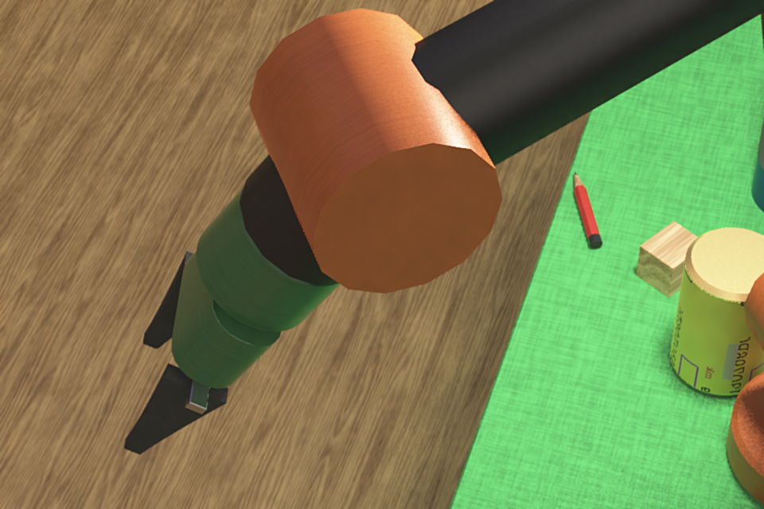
The image puts the pencil seen at [586, 214] at a depth of 166 cm.
The can seen at [718, 312] has a depth from the camera of 148 cm.
From the viewpoint of this photo, pixel [287, 102] is 102 cm away.
Of pixel [728, 17] and the block seen at [664, 258], nearest the camera position is pixel [728, 17].
The scene depth at pixel [129, 460] is 241 cm.
From where the picture was taken, pixel [641, 231] is about 166 cm away.
In camera coordinates, pixel [699, 364] has a depth of 152 cm.
The distance from the block seen at [664, 258] to the can seen at [718, 312] is 13 cm.
